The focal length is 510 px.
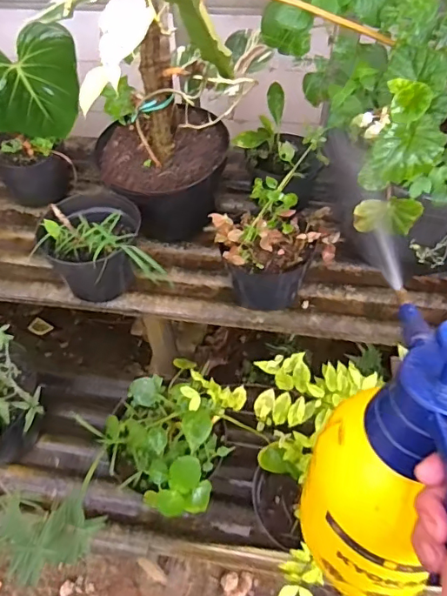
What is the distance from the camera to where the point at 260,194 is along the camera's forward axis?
827mm

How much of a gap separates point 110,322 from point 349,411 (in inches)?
60.58

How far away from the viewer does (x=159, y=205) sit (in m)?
1.024

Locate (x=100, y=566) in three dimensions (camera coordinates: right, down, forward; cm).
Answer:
(-33.4, 70.6, 145.9)

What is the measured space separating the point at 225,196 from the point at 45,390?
0.620m

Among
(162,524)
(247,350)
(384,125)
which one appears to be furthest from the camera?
(247,350)

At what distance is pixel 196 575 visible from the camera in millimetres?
1428

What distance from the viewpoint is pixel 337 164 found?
3.394ft

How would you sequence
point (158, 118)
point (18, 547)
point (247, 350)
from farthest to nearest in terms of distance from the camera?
point (247, 350), point (158, 118), point (18, 547)

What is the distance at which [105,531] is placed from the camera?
1.060m

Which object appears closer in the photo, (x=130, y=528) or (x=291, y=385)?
(x=291, y=385)

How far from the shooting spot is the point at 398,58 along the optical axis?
2.136 feet

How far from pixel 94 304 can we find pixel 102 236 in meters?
0.195

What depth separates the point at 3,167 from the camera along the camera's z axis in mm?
1052

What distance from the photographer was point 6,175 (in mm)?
1061

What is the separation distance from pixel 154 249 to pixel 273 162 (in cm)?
32.8

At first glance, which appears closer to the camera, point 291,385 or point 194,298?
point 291,385

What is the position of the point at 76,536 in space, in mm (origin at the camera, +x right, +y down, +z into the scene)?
(-224, 353, 816)

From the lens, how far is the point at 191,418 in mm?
853

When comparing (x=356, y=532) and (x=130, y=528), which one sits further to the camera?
(x=130, y=528)

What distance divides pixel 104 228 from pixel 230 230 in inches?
8.86

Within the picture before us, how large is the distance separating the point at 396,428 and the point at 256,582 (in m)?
1.209

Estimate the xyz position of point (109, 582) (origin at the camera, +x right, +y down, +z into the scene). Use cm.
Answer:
(-30.6, 73.6, 144.2)
